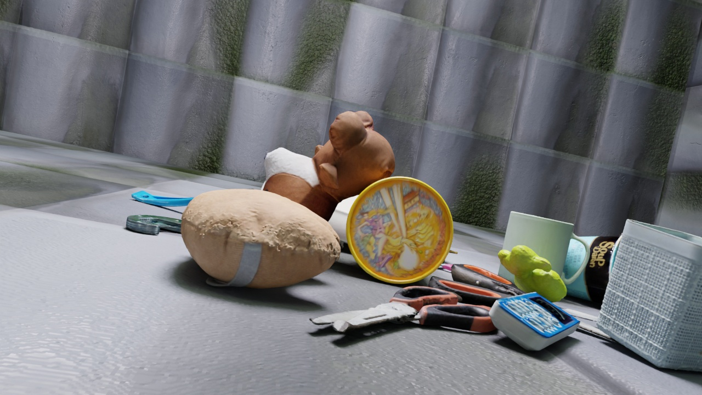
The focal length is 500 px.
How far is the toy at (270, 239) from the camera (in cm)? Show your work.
Edges: (182, 239), (339, 239)
True size across the line of sight ≈ 15.0 cm
Apparent size = 339 - 182 = 157 px
Depth = focal length * true size / apparent size = 500 * 15.0 / 157 = 47.8 cm
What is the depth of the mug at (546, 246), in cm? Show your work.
Edges: (508, 221), (586, 264)
True size across the line of sight ≈ 12.4 cm
Apparent size = sqrt((586 - 508)^2 + (264 - 221)^2) = 89 px
Depth = focal length * true size / apparent size = 500 * 12.4 / 89 = 69.7 cm
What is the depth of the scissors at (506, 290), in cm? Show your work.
Edges: (428, 284), (602, 331)
True size across the line of sight ≈ 19.9 cm
Apparent size = sqrt((602 - 428)^2 + (331 - 284)^2) = 180 px
Depth = focal length * true size / apparent size = 500 * 19.9 / 180 = 55.3 cm
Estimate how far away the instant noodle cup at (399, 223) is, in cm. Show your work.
Edges: (346, 230), (453, 230)
True size across the line of sight ≈ 13.0 cm
Apparent size = 453 - 346 = 107 px
Depth = focal length * true size / apparent size = 500 * 13.0 / 107 = 60.7 cm
